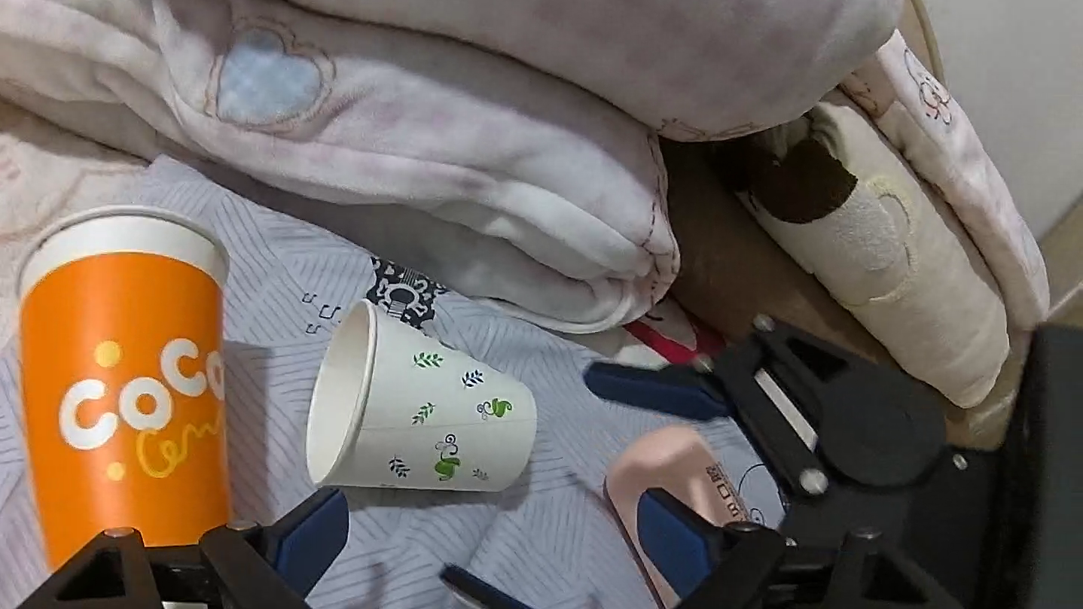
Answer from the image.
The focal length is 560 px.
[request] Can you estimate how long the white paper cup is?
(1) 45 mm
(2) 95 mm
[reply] (2)
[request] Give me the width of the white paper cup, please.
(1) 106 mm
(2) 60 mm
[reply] (2)
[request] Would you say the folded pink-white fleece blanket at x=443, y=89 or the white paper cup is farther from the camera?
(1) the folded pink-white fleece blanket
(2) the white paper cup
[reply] (1)
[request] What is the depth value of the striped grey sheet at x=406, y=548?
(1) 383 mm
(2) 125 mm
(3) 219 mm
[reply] (3)
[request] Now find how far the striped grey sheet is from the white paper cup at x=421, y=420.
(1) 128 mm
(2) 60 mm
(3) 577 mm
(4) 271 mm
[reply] (2)
